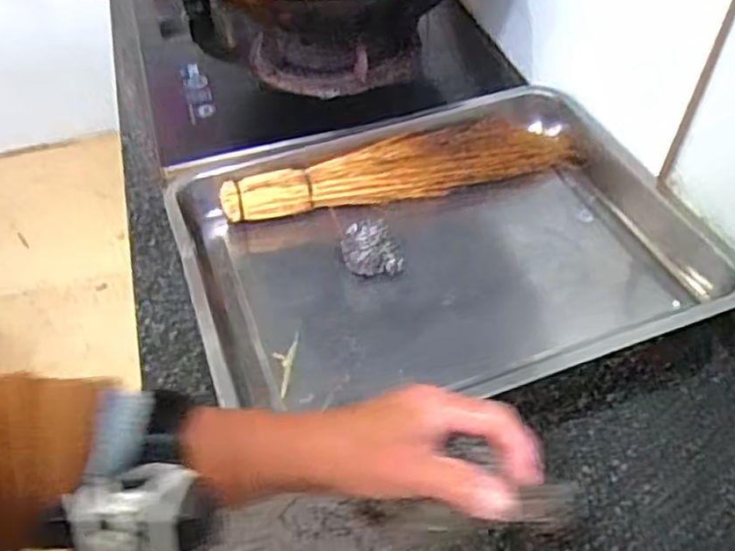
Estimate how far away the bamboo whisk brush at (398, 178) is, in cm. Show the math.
Opposite edges: (220, 202), (571, 137)
Actual span parallel to the image plane ≈ 36.7 cm
Span in pixels = sqrt((571 - 220)^2 + (202 - 137)^2) = 357 px
Focal length ≈ 700 px
Distance = focal length * actual span / span in pixels = 700 * 36.7 / 357 = 72.0 cm
